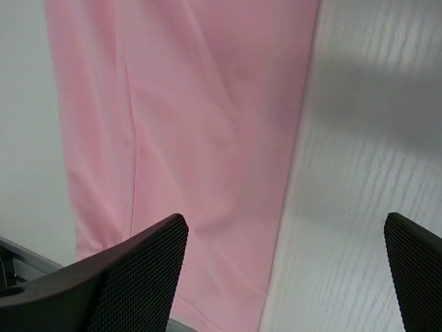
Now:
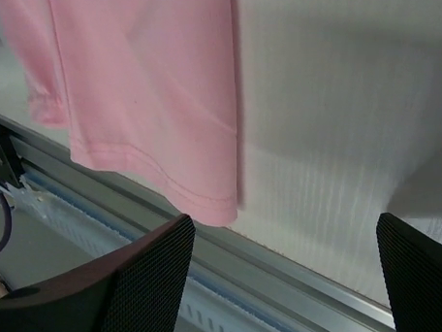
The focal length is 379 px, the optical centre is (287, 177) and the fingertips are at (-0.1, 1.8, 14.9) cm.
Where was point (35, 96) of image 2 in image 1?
[87, 249]
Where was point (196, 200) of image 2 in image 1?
out of view
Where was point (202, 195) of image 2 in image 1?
out of view
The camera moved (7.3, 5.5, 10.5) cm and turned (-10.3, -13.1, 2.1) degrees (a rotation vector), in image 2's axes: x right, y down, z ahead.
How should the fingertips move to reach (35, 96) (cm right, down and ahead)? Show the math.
Match in image 1: (87, 249)
Lens distortion: small
With the camera's turn undone = (87, 249) rotated by (10.3, 13.1, -2.1) degrees = (191, 182)
Shift in x = 191 - 35 = 156 px
Pixels from centre = 191 - 287 = -96 px
Depth = (focal length * move right - pixels from centre * move ahead) / shift = (379 * 7.3 - (-96) * 10.5) / 156 = (2766.7 - (-1008)) / 156 = 3774.7 / 156 = 24.2 cm
Right of the camera: about -16.3 cm
Down from the camera: about -5.2 cm
Offset = (right, down, depth) - fingertips = (-16.3, -5.2, 24.2) - (-0.1, 1.8, 14.9) = (-16.2, -7.0, 9.3) cm
Between the fingers? no
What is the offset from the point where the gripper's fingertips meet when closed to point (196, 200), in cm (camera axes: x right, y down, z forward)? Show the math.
Match in image 1: out of view, so can't triangulate
Estimated depth: about 19.0 cm
Right of the camera = (x - centre x) * depth / focal length = (196 - 287) * 19.0 / 379 = -4.6 cm
Down from the camera = (y - centre y) * depth / focal length = (200 - 177) * 19.0 / 379 = 1.2 cm
Offset = (right, down, depth) - fingertips = (-4.6, 1.2, 19.0) - (-0.1, 1.8, 14.9) = (-4.5, -0.6, 4.1) cm
Between the fingers? no
